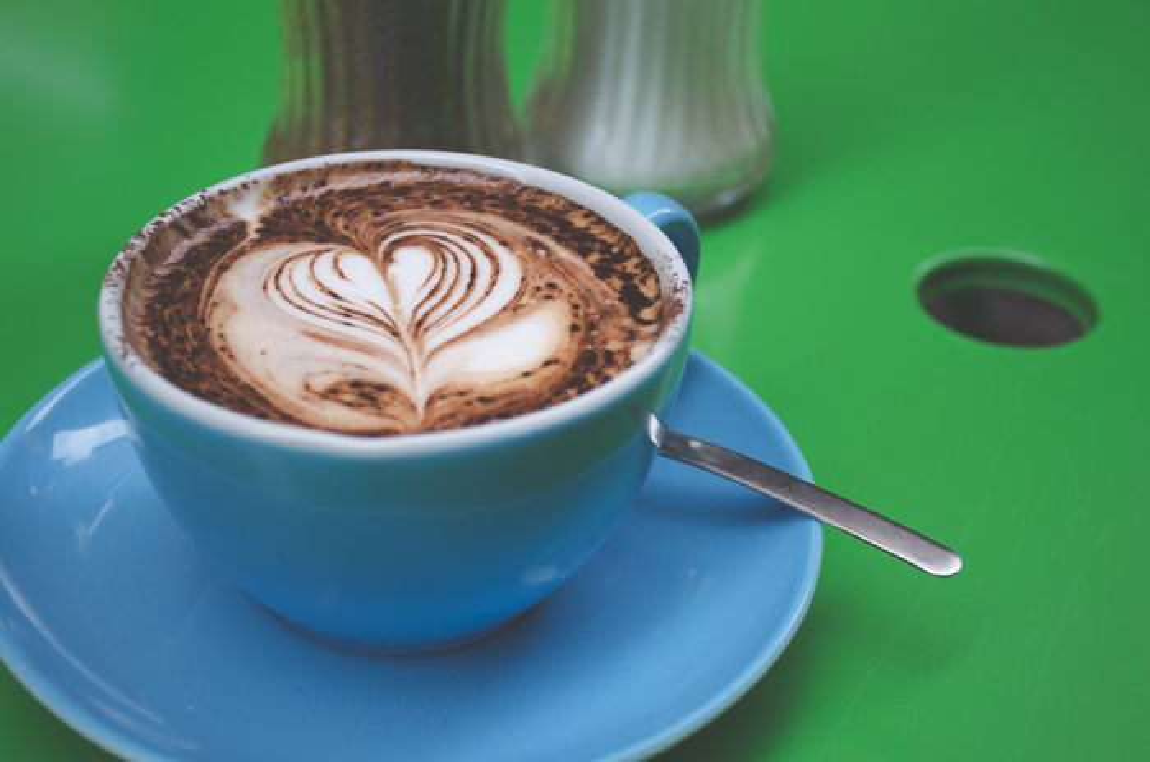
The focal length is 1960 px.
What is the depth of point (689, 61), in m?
0.479
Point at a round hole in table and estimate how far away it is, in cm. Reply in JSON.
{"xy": [1006, 298], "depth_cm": 51.2}
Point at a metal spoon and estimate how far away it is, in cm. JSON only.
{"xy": [807, 498], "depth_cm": 36.5}
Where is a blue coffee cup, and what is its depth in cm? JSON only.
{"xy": [406, 491], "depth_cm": 31.4}
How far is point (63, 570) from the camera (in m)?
0.357
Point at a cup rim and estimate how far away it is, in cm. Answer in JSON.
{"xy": [403, 440], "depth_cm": 31.0}
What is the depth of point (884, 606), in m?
0.382
